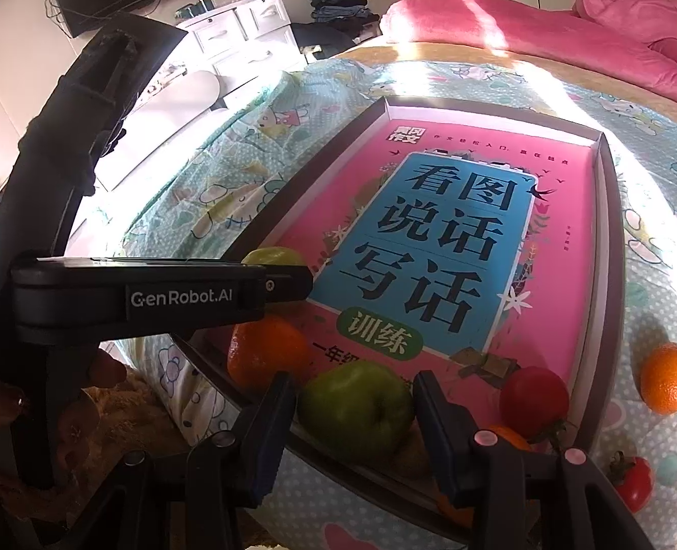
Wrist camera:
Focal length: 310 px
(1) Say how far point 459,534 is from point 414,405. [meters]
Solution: 0.054
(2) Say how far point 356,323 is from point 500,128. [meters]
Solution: 0.228
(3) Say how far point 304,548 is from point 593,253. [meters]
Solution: 0.244
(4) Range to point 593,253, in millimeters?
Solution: 149
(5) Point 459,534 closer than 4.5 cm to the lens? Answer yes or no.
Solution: no
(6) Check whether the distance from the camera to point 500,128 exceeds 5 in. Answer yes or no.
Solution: yes
